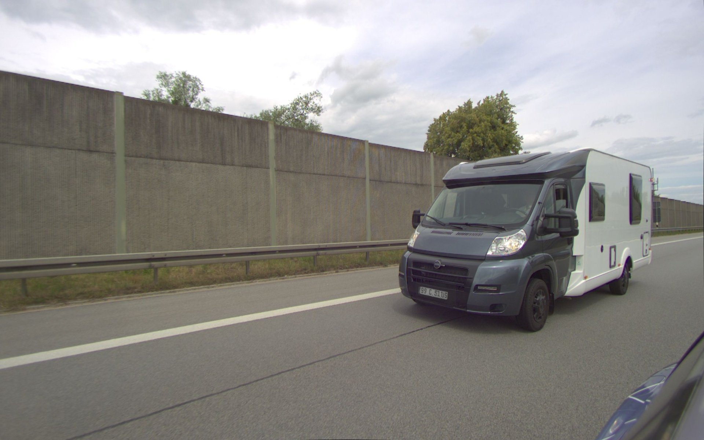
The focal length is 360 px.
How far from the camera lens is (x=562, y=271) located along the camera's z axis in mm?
5263

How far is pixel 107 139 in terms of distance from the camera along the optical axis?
27.6 ft

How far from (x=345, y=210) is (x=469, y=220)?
751 centimetres

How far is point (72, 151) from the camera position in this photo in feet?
26.2

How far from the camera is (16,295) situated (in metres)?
6.05

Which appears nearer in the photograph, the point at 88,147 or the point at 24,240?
the point at 24,240

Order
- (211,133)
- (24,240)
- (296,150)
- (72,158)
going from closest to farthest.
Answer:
(24,240) → (72,158) → (211,133) → (296,150)

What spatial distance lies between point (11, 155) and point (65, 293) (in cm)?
323

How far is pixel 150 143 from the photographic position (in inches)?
354

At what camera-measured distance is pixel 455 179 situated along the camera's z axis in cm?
662

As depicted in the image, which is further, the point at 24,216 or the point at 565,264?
the point at 24,216

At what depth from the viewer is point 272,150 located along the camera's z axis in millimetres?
11150

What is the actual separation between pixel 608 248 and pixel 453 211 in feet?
8.70

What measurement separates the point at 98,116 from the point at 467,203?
329 inches

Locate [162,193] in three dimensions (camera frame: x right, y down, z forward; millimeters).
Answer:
(-4624, -529, 9137)

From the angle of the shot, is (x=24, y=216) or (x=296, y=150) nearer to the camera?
(x=24, y=216)

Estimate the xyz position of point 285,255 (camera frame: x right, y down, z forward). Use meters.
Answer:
(-1.52, 0.94, 9.02)

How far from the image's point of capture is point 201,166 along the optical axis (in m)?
9.78

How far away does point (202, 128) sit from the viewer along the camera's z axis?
9.81m

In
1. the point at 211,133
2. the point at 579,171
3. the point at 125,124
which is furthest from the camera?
the point at 211,133

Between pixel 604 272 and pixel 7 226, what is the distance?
1116 centimetres

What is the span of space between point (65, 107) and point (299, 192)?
620 centimetres

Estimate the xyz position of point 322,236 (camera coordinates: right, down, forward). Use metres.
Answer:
(-0.83, 0.66, 12.26)
